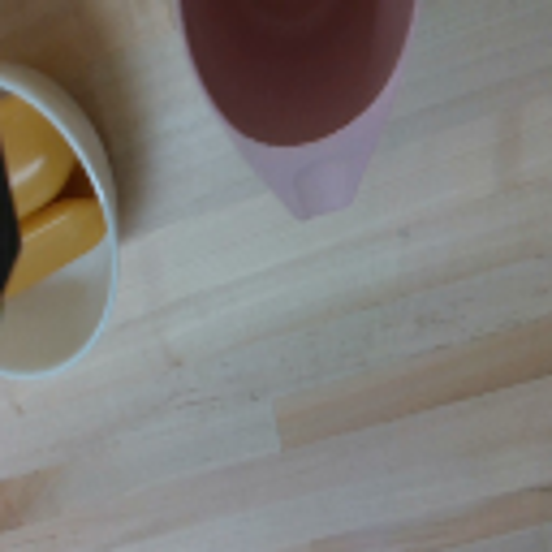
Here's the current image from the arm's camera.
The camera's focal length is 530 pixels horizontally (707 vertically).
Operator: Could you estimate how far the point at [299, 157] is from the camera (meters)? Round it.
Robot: About 0.18m.
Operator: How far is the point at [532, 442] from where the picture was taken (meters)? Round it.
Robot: About 0.36m.
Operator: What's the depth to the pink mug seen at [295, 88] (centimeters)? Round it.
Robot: About 21cm.
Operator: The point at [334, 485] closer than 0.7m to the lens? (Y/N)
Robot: Y.
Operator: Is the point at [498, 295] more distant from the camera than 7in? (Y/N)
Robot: Y.
